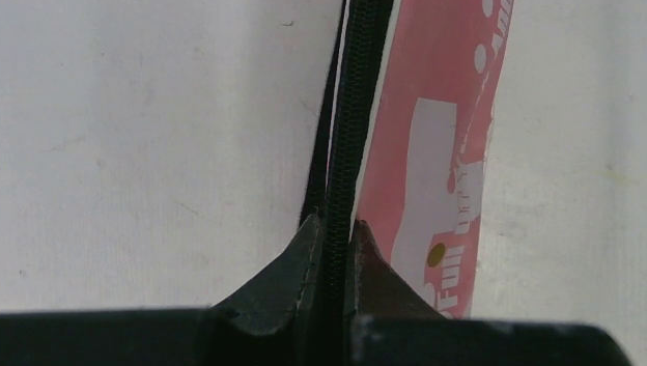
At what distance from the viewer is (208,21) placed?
27.9 centimetres

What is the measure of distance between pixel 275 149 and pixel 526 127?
6.26 inches

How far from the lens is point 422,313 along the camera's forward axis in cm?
7.4

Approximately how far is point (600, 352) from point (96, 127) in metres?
0.31

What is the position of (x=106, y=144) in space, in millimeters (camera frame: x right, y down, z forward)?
(-134, -24, 287)

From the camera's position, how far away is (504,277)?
0.28m

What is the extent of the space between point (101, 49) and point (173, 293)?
159mm

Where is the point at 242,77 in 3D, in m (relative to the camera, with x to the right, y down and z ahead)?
(-0.050, -0.066, 0.281)

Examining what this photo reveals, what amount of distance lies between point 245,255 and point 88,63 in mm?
153

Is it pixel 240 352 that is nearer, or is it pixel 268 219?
pixel 240 352

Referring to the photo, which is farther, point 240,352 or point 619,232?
point 619,232

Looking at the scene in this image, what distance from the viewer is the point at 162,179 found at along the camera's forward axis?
28.8 cm

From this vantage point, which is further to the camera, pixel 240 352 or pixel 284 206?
pixel 284 206

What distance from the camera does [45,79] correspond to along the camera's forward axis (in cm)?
28.6

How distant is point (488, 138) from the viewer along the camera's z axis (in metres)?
0.27

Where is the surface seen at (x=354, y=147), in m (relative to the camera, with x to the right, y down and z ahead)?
(0.008, -0.010, 0.121)

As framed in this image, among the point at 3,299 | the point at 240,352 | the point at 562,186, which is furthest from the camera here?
the point at 3,299

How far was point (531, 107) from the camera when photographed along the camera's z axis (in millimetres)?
274

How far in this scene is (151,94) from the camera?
0.28 meters

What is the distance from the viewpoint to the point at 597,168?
27.5cm

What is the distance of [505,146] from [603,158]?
0.07m

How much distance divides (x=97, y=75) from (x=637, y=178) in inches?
13.69

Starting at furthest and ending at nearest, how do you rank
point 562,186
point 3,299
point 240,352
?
point 3,299 → point 562,186 → point 240,352
